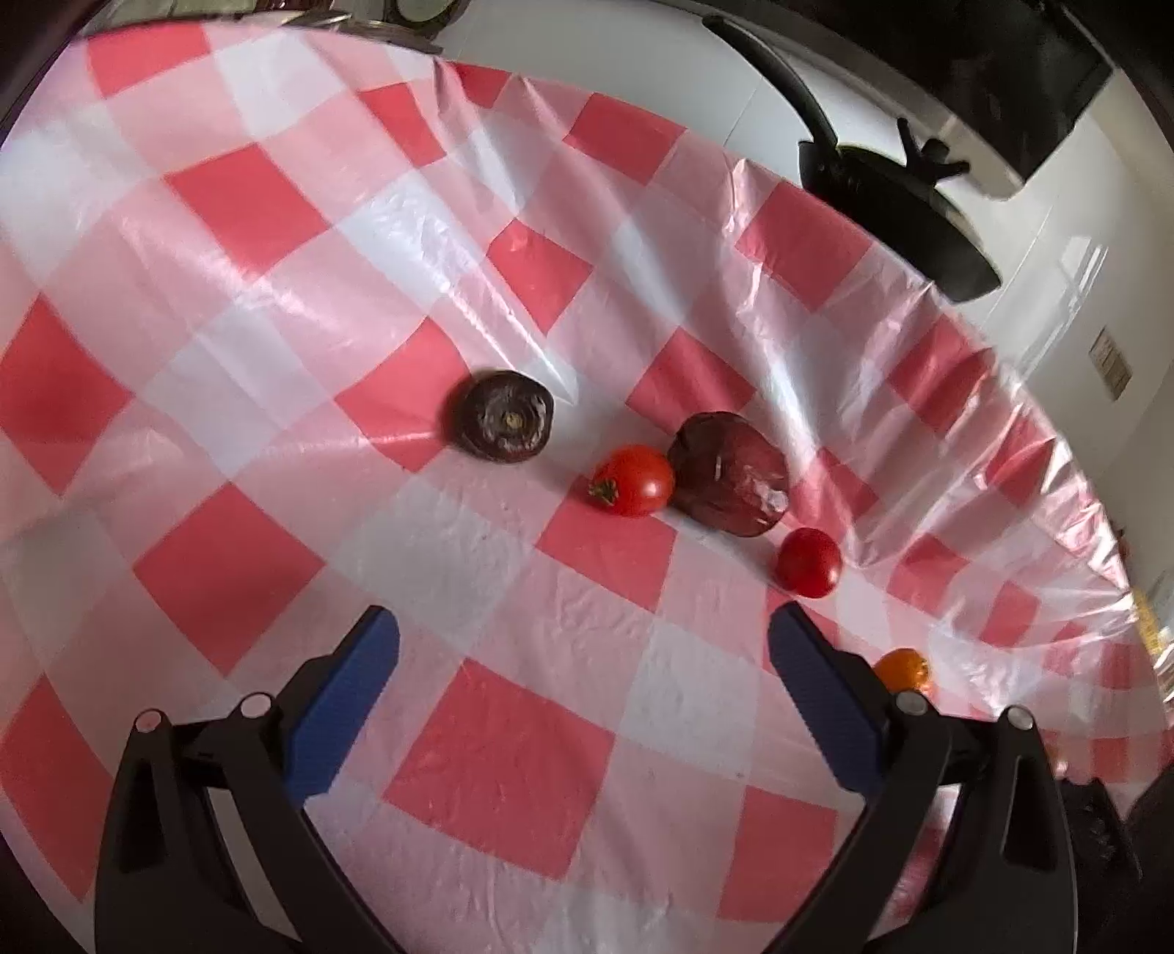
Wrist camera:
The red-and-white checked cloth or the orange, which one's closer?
the red-and-white checked cloth
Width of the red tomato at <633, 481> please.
about 0.034 metres
